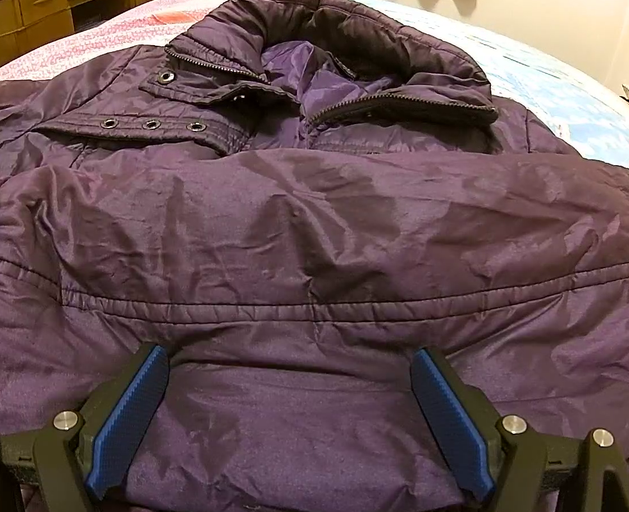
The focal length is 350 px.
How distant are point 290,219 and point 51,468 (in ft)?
0.30

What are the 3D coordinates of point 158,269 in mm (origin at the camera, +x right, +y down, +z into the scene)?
(-47, 4, 99)

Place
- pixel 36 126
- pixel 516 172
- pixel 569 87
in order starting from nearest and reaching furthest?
pixel 516 172
pixel 36 126
pixel 569 87

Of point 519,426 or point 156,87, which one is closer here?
point 519,426

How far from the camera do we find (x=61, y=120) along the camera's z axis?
0.493ft

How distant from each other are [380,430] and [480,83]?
0.21m

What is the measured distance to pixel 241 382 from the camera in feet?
0.31

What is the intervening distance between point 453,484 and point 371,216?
79 millimetres

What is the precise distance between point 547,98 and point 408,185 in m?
0.44

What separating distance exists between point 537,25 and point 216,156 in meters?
1.91

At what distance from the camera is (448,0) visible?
4.201 ft

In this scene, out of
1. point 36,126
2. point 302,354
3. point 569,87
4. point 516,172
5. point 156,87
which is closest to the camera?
point 302,354

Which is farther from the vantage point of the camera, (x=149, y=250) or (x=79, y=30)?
(x=79, y=30)

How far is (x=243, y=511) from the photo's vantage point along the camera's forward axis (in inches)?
2.76

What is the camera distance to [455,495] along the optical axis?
6.7 cm

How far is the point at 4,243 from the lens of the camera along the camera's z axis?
86mm

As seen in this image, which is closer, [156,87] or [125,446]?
[125,446]

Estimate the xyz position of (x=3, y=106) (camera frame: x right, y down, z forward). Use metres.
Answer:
(-0.201, -0.099, 0.147)

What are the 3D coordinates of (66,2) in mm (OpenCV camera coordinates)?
(-963, -1018, 866)

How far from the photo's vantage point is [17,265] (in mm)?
86

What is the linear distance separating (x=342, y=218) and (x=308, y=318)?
31 mm

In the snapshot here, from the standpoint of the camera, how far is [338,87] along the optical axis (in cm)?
21.1

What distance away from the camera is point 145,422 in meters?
0.08
